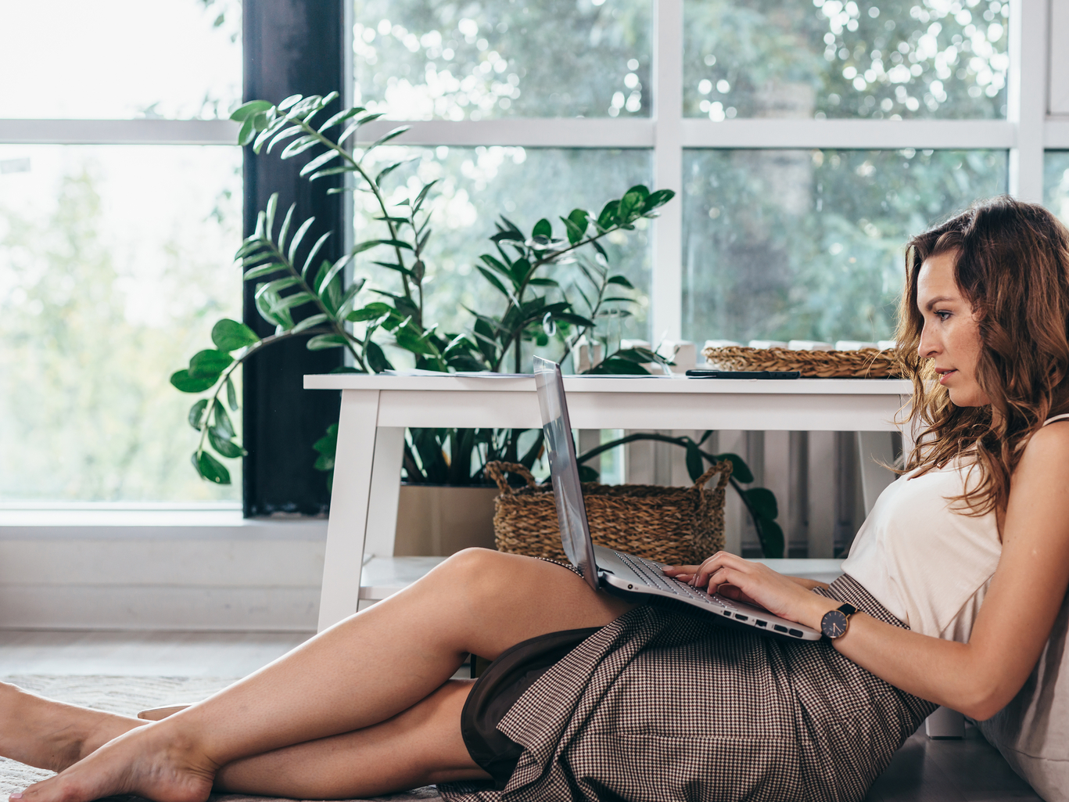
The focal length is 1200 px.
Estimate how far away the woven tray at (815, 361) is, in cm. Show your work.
Endpoints: (708, 361), (900, 362)
True size ≈ 30.6 cm
Size in pixels = √((900 − 708)² + (362 − 361)²) = 192 px
Distance = focal length × true size ÷ size in pixels = 1200 × 30.6 ÷ 192 = 191.2 cm
